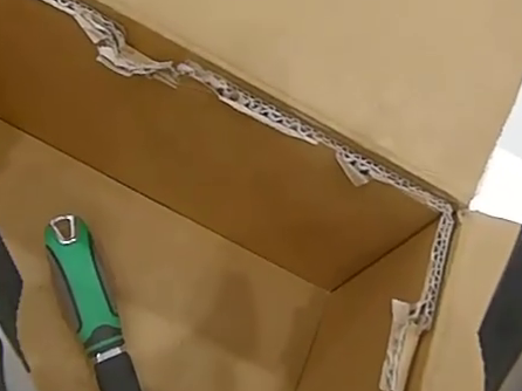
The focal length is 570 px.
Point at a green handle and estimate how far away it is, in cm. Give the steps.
Location: (84, 295)
Edge pixels: (57, 217), (103, 350)
Size in pixels = √((103 - 57)² + (350 - 217)²) = 141 px
Actual size ≈ 8.2 cm
Depth = focal length · actual size / size in pixels = 570 · 8.2 / 141 = 33.1 cm
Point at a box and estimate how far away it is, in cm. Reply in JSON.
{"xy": [121, 2], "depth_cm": 25.9}
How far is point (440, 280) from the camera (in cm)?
24.4
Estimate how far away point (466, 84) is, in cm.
27.3
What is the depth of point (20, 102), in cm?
35.2
